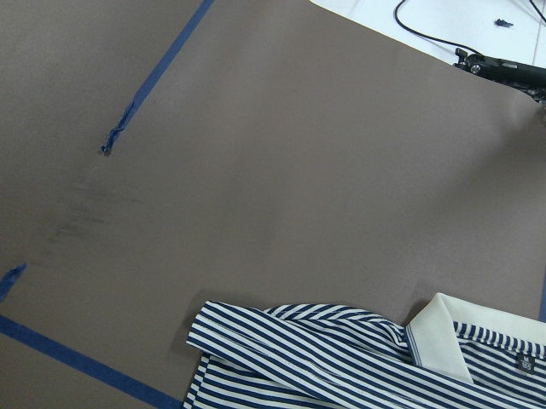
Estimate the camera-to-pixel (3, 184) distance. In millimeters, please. Maybe 308 mm.
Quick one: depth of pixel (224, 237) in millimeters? It's about 319 mm away.
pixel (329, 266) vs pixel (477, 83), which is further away That would be pixel (477, 83).
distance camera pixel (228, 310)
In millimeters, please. Depth: 294 mm.
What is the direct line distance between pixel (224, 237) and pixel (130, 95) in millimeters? It's about 156 mm.
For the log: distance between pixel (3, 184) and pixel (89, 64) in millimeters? It's about 130 mm.
